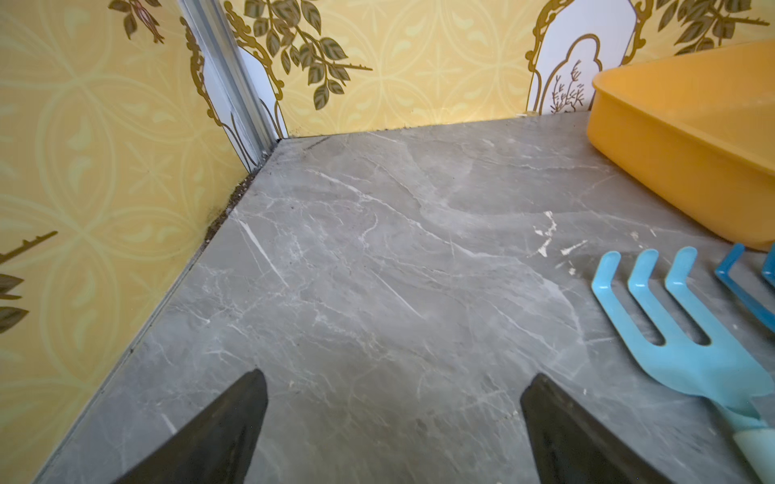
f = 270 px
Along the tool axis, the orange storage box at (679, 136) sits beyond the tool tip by 174 mm.
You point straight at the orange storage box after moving 243 mm to the right and 54 mm up.
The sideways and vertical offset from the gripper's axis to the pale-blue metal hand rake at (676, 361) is 177 mm to the right and 53 mm down.
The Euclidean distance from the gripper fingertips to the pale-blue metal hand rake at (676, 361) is 192 mm.
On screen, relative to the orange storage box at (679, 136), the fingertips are lower.
